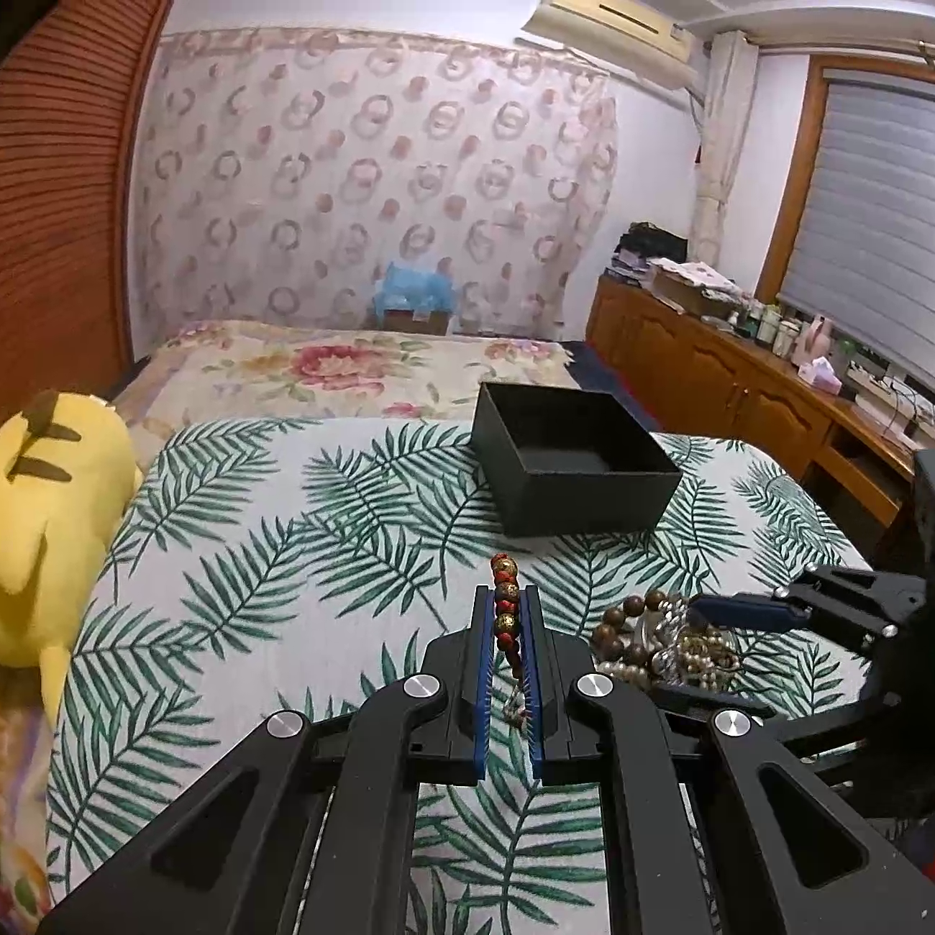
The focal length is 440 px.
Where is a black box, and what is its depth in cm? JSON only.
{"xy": [573, 452], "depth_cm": 40.8}
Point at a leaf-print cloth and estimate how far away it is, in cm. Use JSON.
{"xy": [290, 563], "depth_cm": 24.3}
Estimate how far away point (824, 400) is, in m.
1.14
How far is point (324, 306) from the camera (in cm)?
182.8
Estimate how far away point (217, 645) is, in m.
0.19
